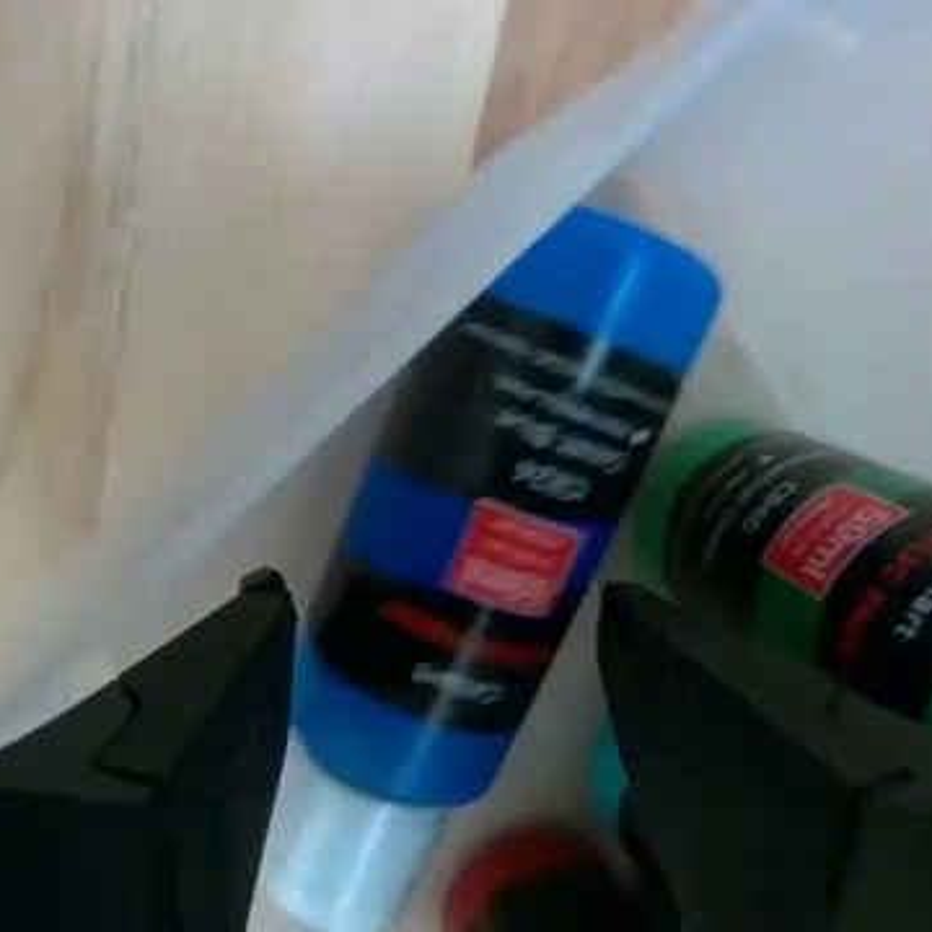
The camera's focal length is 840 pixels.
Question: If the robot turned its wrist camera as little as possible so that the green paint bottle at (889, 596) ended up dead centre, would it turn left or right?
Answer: right

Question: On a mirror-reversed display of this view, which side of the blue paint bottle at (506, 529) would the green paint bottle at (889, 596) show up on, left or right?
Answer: left

